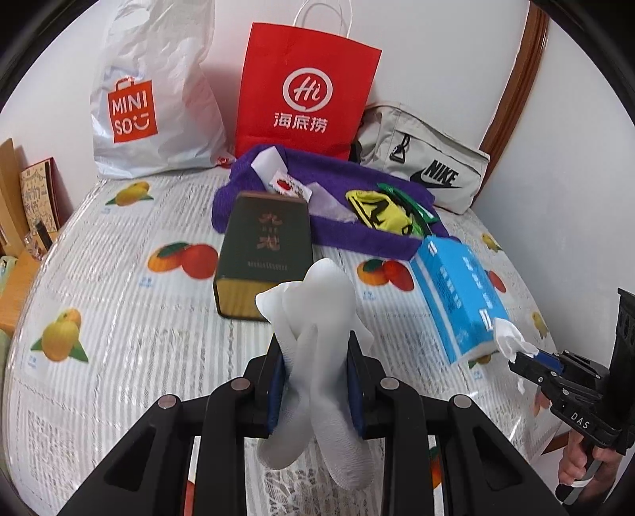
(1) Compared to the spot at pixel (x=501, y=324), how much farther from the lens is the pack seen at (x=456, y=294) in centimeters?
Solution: 8.2
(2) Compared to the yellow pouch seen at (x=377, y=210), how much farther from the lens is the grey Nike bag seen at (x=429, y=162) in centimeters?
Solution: 7.5
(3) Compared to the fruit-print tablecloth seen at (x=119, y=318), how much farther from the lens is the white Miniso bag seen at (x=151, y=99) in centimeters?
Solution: 3.0
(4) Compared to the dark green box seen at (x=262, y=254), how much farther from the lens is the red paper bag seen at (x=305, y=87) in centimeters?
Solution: 13.3
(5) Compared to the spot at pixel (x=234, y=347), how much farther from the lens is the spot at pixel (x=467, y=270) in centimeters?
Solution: 6.1
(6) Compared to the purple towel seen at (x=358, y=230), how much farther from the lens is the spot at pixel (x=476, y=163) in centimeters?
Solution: 16.3
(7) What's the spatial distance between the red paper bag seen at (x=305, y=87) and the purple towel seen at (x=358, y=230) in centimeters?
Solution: 27.3
